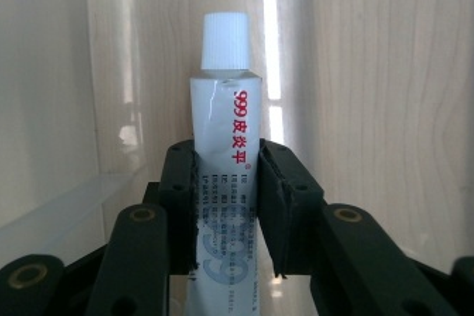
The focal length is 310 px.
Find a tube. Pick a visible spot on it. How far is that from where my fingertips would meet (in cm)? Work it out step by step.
Where the fingertips would meet: pixel (224, 164), depth ≈ 11.2 cm
Tube: pixel (226, 86), depth ≈ 8.7 cm
Forward = object depth − fingertip depth = 8.7 − 11.2 = -2.5 cm
Right of the fingertips ≈ -0.1 cm
Down from the fingertips ≈ -2.3 cm
Total distance = √(forward² + right² + down²) = √((-2.5)² + (-0.1)² + (-2.3)²) = 3.4 cm
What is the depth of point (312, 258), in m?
0.076
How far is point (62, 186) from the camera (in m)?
0.137
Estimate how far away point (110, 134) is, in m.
0.135
